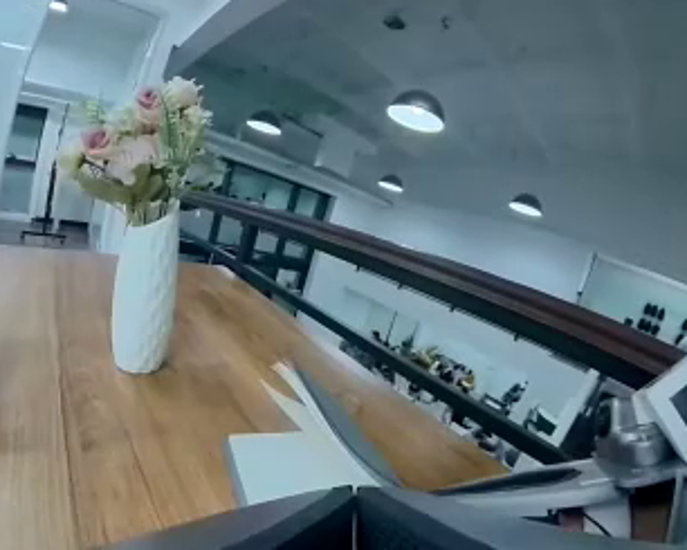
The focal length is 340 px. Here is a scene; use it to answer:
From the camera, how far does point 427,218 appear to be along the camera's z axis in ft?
20.87

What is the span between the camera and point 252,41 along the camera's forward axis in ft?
13.46

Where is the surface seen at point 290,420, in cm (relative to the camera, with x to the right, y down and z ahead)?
(-6.4, 17.2, 37.3)

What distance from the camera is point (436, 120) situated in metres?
2.83

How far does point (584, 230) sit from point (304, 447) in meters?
5.82

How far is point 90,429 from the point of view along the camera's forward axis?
252 mm

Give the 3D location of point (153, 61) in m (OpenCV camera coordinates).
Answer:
(-1.564, -1.832, 2.467)

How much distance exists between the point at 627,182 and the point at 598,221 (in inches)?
28.62

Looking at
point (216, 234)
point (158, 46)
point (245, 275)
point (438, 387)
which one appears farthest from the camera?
point (216, 234)

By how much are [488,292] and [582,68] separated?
3845 mm

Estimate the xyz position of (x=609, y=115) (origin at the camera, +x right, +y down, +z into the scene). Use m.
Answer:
(3.083, -1.997, 3.277)

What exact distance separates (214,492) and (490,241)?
6.14m

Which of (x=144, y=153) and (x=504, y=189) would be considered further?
(x=504, y=189)

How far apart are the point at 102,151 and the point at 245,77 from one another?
5884 mm

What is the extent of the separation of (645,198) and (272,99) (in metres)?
5.98

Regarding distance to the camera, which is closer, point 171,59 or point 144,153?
point 144,153

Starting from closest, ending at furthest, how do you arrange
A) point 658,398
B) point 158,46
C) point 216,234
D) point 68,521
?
point 658,398 → point 68,521 → point 158,46 → point 216,234

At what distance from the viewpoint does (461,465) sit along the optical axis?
1.221 ft

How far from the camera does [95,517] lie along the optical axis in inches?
6.79

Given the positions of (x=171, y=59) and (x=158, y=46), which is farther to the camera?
(x=171, y=59)

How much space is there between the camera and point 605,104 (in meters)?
3.16

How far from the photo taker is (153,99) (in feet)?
0.94

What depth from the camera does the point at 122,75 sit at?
2836mm
